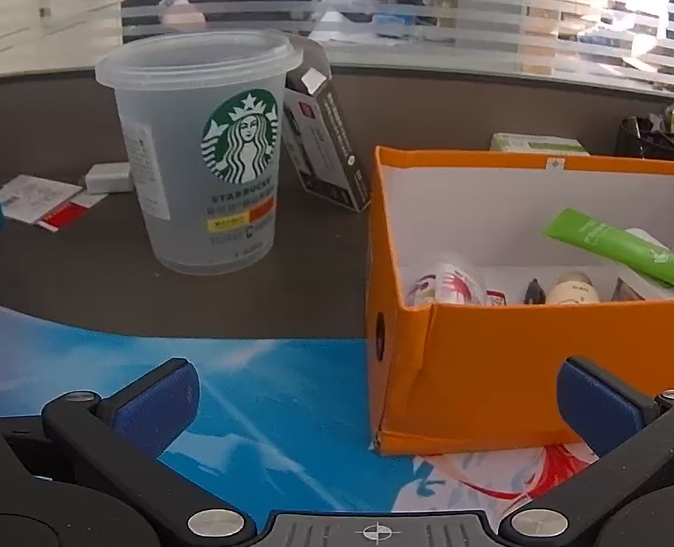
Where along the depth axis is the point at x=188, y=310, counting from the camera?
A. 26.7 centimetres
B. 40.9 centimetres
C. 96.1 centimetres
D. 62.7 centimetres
B.
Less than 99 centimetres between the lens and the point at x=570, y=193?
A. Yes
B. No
A.
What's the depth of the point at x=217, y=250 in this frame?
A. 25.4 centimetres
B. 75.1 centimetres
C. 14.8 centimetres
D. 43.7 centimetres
D.
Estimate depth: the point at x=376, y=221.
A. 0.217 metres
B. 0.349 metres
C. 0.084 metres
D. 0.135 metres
B.
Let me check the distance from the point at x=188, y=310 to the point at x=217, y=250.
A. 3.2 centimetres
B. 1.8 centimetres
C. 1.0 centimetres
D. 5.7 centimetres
D.
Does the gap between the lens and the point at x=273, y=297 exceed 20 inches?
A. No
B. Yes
A.
